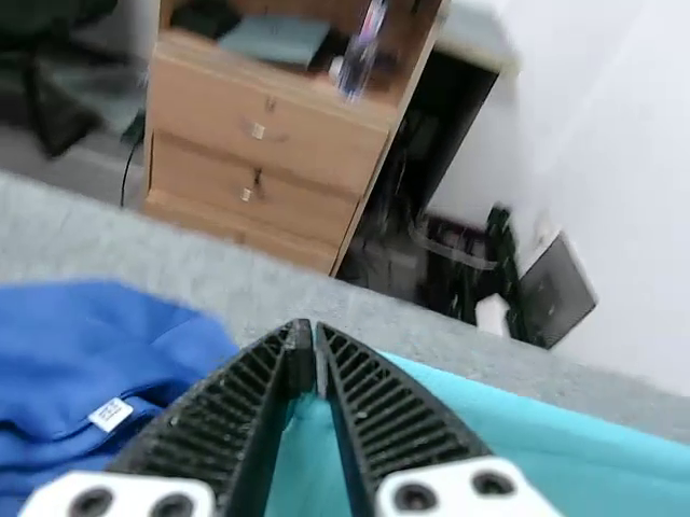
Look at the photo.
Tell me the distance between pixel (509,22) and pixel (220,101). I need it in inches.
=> Close to 31.8 in.
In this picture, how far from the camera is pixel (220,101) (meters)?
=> The camera is 1.035 m from pixel (220,101).
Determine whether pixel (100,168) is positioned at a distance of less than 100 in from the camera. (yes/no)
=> yes
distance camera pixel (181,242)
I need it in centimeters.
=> Its depth is about 42.5 cm.
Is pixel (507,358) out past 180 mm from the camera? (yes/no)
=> yes
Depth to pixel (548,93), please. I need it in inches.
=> It's 52.9 in away.
